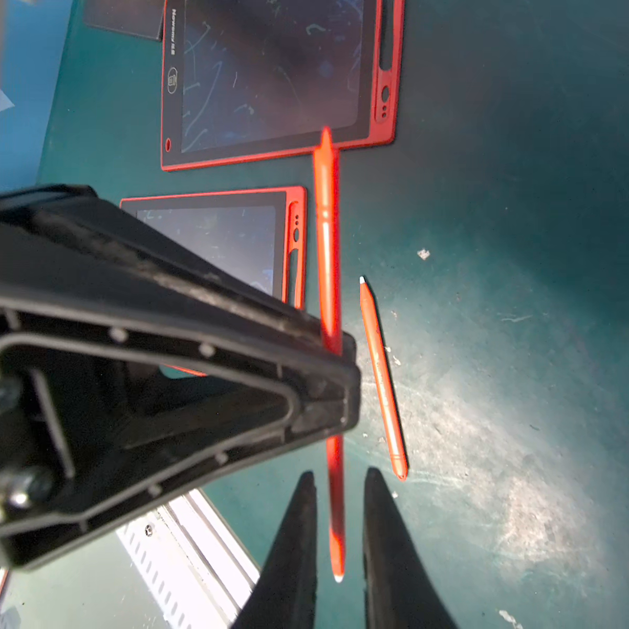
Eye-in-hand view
The stylus at 382,378 closer than 80mm to the fingertips? No
